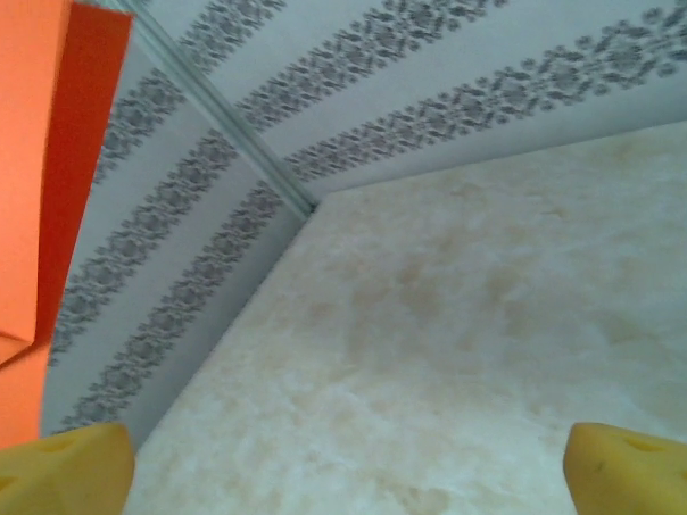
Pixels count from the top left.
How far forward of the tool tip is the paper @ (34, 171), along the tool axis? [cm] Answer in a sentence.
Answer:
Only counting the approach direction, the paper @ (34, 171) is forward of the fingertip plane by 5.1 cm.
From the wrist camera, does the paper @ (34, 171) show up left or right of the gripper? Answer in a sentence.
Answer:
The lateral correction needed for the paper @ (34, 171) is to the left.
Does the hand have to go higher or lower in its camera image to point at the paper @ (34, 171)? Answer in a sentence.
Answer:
For pointing at the paper @ (34, 171), the required shift in the wrist image is up.
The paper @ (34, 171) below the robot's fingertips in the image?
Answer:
No.
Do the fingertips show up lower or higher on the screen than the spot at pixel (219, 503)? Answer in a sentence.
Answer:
In the image, the fingertips appear higher than the spot at pixel (219, 503).
